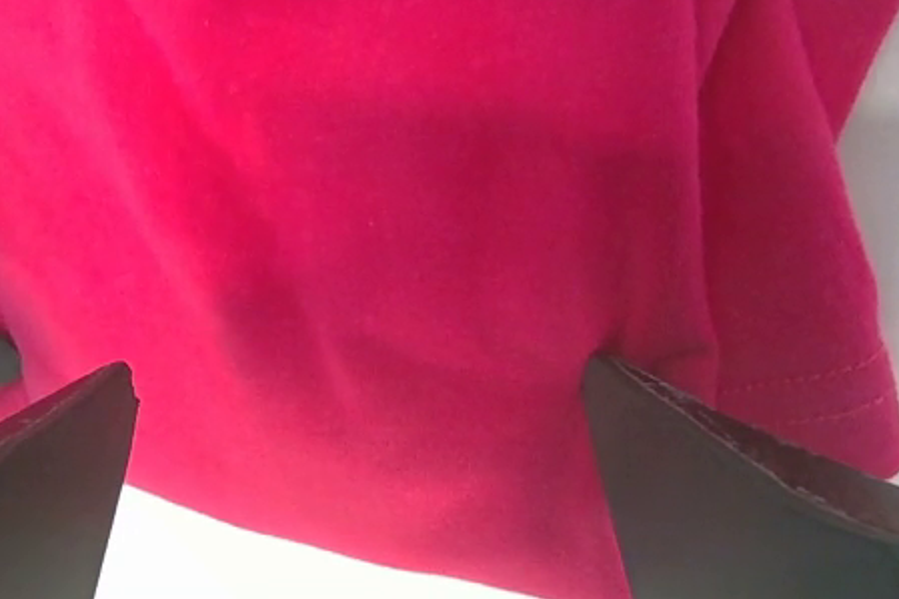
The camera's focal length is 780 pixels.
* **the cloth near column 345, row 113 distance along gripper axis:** 1.9 inches
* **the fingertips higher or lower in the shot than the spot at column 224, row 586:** higher
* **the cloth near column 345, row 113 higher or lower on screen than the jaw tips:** higher
